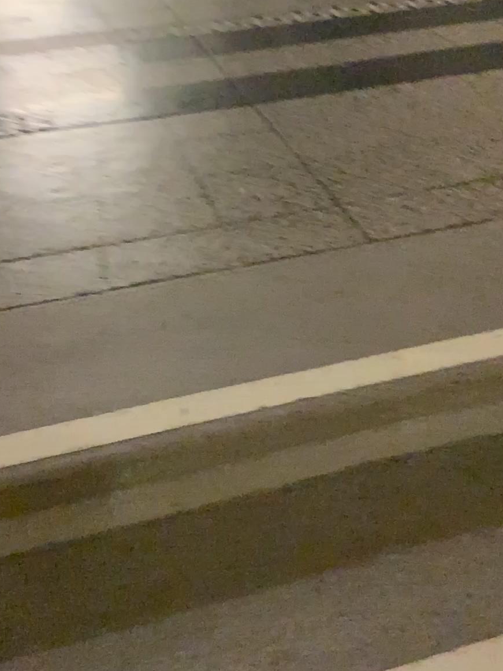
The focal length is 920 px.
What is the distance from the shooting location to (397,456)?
48.1 inches

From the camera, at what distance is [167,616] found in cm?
104

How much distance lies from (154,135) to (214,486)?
0.90 metres

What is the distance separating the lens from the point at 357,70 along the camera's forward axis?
2.13 meters

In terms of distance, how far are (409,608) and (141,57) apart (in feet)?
5.49

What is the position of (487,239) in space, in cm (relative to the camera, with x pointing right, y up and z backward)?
(36, 15, -139)

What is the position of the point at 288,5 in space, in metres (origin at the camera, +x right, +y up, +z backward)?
(0.11, 0.99, -2.67)

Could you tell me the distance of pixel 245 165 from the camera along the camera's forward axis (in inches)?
66.3

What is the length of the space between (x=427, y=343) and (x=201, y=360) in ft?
0.94

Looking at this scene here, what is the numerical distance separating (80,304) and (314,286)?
33cm

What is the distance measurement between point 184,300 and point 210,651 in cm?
48

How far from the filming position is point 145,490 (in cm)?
115

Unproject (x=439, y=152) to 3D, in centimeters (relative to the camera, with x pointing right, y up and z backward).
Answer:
(35, 34, -169)

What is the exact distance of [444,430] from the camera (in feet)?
4.05

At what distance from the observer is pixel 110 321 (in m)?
1.26

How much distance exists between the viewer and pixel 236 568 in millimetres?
1089

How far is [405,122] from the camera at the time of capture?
184 cm
